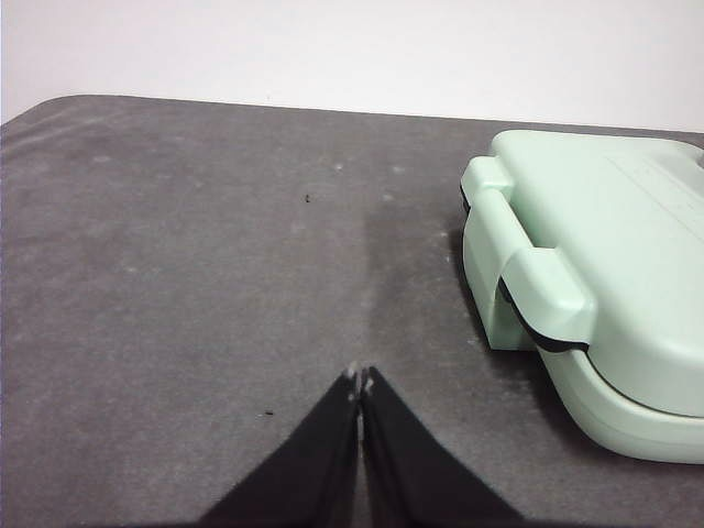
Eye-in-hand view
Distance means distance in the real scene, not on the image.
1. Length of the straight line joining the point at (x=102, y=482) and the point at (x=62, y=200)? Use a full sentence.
The 3D distance between the point at (x=102, y=482) and the point at (x=62, y=200) comes to 28.7 cm.
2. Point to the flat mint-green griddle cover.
(x=594, y=253)
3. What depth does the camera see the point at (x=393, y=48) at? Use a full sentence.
In this image, the depth of the point at (x=393, y=48) is roughly 65.3 cm.
